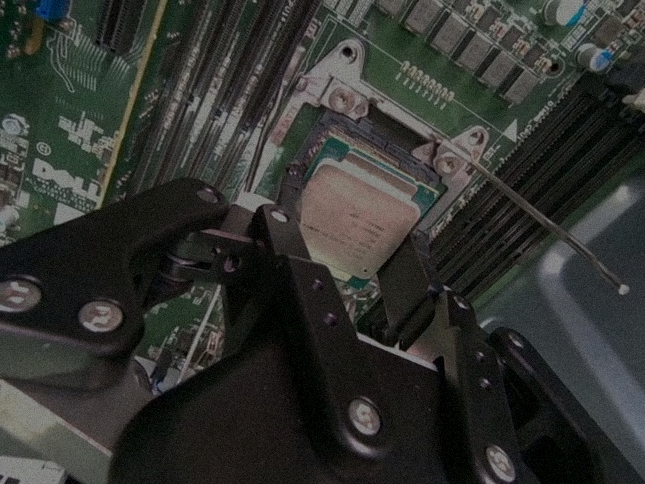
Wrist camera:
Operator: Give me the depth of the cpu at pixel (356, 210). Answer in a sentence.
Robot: It's 14.5 cm away.
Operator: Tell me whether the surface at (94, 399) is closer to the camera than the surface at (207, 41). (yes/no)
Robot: yes
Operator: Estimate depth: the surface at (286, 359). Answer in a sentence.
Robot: The depth is 7.4 cm.
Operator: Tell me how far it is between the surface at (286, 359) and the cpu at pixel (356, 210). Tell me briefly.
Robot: Best guess: 8.0 cm.
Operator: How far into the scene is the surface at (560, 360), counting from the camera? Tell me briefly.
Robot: 15.0 cm from the camera.
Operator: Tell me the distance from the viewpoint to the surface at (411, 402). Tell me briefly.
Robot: Looks like 8.0 cm.
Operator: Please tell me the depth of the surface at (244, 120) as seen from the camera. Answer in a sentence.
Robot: I'd estimate 14.4 cm.
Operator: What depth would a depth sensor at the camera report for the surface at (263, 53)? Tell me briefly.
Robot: Close to 13.1 cm.
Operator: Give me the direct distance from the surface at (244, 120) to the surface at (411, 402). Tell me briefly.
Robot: Somewhere around 10.9 cm.
